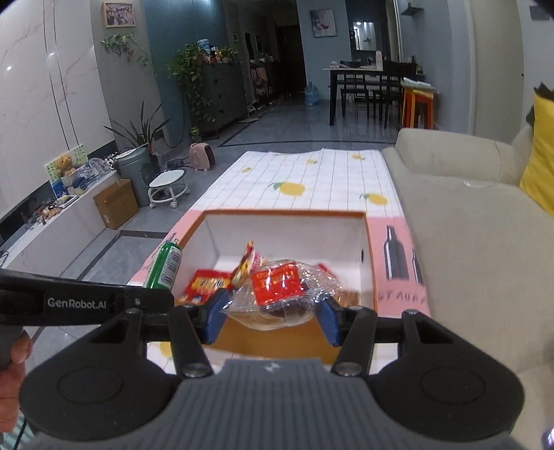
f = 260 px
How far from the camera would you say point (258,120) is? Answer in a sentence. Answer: The picture puts point (258,120) at a depth of 12.1 ft.
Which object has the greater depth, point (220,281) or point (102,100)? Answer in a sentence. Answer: As for point (220,281) and point (102,100), the farther away is point (102,100).
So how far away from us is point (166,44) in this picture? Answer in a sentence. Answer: Looking through the camera, point (166,44) is about 7.1 ft away.
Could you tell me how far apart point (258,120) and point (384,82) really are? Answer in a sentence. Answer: The 3D distance between point (258,120) and point (384,82) comes to 6.4 ft.
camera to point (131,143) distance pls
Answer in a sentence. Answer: From the lens, point (131,143) is about 6.5 ft away.
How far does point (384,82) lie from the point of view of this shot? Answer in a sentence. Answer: The distance between the lens and point (384,82) is 9.4 ft.
